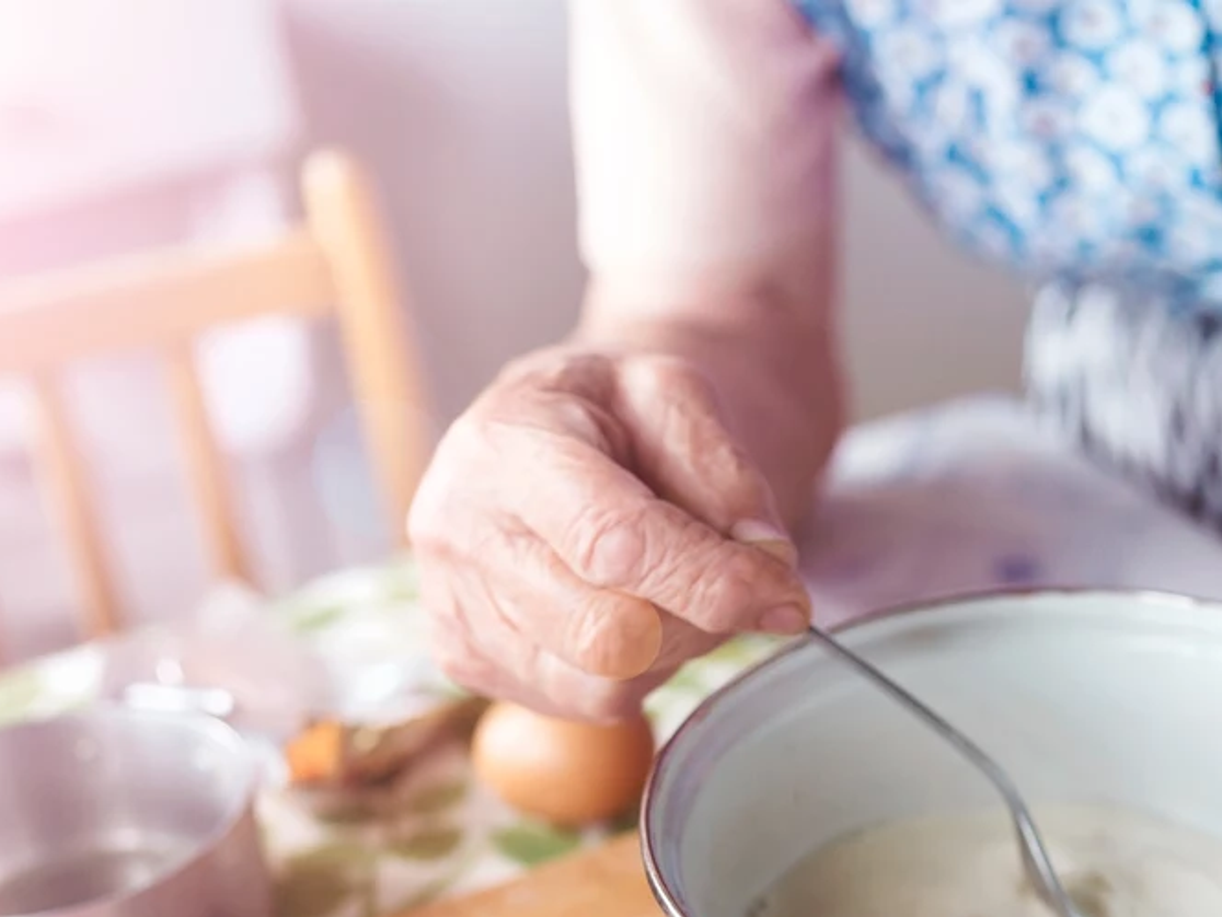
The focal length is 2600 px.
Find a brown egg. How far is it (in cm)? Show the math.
Location: (562, 765)
Opposite edges: (472, 750), (646, 776)
Apparent size = sqrt((646 - 472)**2 + (776 - 750)**2) = 176 px
Physical size ~ 5.9 cm
Distance from the camera = focal length * physical size / apparent size = 2600 * 5.9 / 176 = 87.2 cm
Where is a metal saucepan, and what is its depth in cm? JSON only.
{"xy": [65, 879], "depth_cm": 85.5}
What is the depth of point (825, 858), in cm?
78.6
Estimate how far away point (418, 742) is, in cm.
93.5
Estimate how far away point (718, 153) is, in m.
0.961
